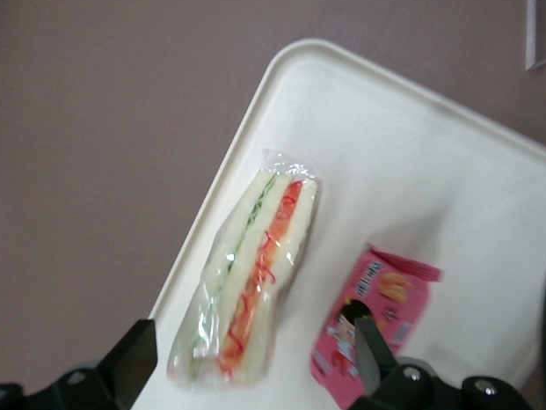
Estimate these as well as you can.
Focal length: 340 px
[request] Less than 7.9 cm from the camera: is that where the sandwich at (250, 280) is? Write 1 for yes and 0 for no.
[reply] 0
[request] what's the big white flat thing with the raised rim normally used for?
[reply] holding or carrying items
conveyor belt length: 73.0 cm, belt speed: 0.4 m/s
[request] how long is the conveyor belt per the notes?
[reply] 73.0 cm
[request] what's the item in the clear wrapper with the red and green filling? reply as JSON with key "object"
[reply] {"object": "sandwich"}
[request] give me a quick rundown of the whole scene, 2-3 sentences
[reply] A white tray with rounded corners sits on a plain brownish surface. On it are a sandwich in clear plastic wrap and a pink snack packet with a cartoon figure on it. Black gripper fingers poke in from the bottom edge of the view.
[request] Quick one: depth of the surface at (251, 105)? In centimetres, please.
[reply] I'd say 25.1 cm.
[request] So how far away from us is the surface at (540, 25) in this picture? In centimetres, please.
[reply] The depth is 22.6 cm.
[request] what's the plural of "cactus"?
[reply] cacti (or cactuses)
